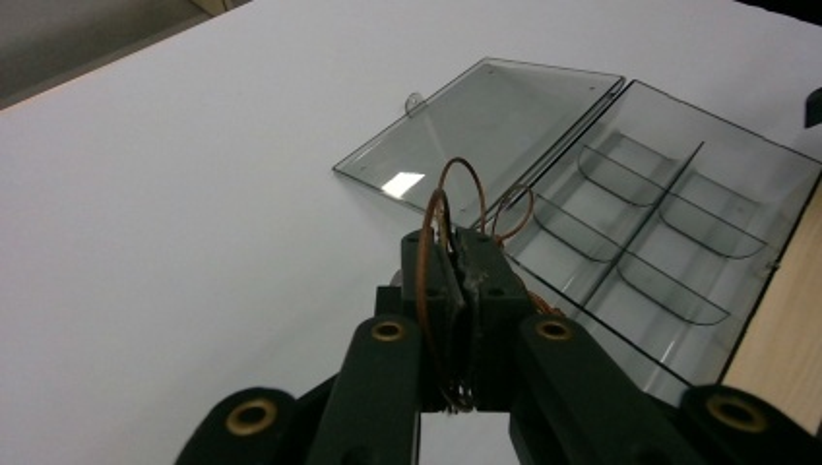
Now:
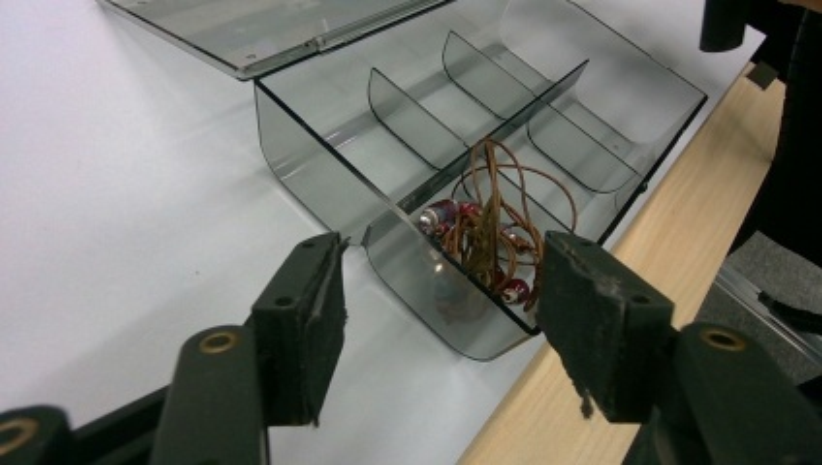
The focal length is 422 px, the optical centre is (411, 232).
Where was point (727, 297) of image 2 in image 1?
out of view
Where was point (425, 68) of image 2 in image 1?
[566, 173]
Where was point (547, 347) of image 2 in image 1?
hidden
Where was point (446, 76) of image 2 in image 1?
[581, 175]
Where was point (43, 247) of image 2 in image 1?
hidden
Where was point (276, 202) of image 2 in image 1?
hidden
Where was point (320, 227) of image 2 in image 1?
hidden
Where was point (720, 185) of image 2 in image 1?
out of view
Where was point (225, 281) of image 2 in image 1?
hidden
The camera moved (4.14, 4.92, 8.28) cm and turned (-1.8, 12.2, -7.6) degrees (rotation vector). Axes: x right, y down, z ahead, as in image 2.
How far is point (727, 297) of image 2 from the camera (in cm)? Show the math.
In image 1: out of view, so can't triangulate
Depth by eye ≈ 103.1 cm
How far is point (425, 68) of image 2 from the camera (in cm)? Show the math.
In image 1: (566, 173)
Lens distortion: small
Without the rotation = (566, 173) rotated by (1.8, -12.2, 7.6) degrees = (478, 177)
Parallax in y = 177 − 68 = 109 px
Pixels from centre = 177 − 232 = -55 px
Depth = (focal length × move down − pixels from centre × move ahead) ÷ parallax = (422 × 4.92 − (-55) × 8.28) ÷ 109 = (2076.24 − (-455.4)) ÷ 109 = 2531.64 ÷ 109 = 23.2 cm
